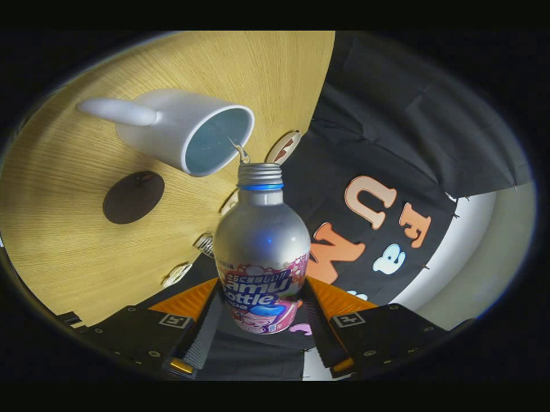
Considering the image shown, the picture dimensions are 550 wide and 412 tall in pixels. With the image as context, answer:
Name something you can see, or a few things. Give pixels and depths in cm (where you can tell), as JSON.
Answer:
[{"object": "cup", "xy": [187, 132]}, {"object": "bottle", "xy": [261, 252], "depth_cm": 10.2}]

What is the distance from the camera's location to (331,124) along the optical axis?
34.39 inches

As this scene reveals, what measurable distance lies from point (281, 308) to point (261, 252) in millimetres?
63

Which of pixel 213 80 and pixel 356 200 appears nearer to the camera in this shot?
pixel 213 80

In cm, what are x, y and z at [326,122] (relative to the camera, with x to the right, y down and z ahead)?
(29.2, -52.2, 87.9)

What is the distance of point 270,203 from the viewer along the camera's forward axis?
114 millimetres

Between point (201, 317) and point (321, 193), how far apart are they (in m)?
0.805

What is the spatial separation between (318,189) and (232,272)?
0.769 meters

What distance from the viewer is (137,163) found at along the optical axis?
0.165 meters

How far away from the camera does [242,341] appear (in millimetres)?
669

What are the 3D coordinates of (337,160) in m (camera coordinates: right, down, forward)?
(0.313, -0.257, 0.850)

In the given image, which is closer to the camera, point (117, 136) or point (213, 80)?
point (117, 136)

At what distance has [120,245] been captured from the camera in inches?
8.15

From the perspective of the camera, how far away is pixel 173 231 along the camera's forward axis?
1.197 ft

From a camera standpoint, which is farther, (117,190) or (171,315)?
(117,190)

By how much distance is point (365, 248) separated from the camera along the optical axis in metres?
0.830

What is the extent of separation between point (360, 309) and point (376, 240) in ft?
2.932

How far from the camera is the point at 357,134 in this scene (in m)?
0.866
